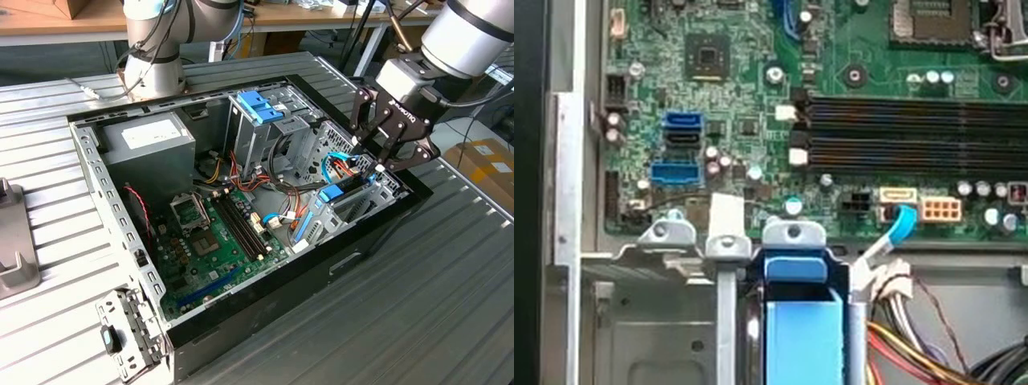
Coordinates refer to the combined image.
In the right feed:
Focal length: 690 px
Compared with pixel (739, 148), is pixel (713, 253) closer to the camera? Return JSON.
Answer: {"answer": true}
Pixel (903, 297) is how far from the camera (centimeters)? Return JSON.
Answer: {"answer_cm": 33.1}
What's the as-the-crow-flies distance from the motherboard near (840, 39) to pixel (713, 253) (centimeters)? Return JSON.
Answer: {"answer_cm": 20.0}
